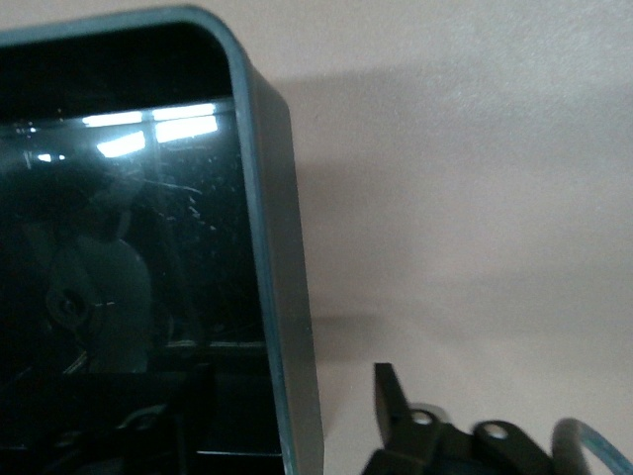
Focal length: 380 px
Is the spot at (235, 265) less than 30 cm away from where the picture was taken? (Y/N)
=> Y
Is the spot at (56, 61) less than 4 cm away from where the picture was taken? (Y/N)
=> N
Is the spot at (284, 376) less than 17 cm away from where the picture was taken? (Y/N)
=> Y
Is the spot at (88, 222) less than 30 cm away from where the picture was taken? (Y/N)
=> Y
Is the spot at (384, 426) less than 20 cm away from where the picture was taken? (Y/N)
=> Y
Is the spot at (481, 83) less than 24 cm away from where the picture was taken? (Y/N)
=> Y
